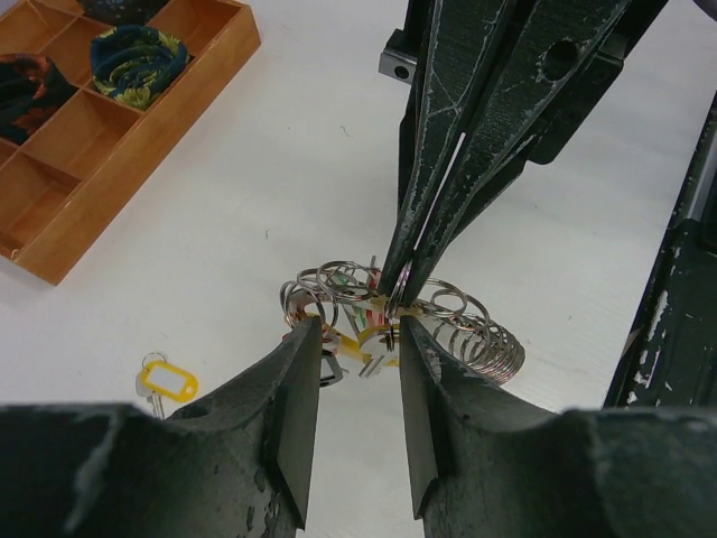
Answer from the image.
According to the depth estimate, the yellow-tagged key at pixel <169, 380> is 342 mm from the camera.
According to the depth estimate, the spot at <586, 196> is 392 mm from the camera.
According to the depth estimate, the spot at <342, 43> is 498 mm from the camera.
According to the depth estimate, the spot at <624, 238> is 372 mm from the camera.
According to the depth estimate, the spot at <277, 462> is 64 mm from the camera.
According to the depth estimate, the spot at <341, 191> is 410 mm from the camera.
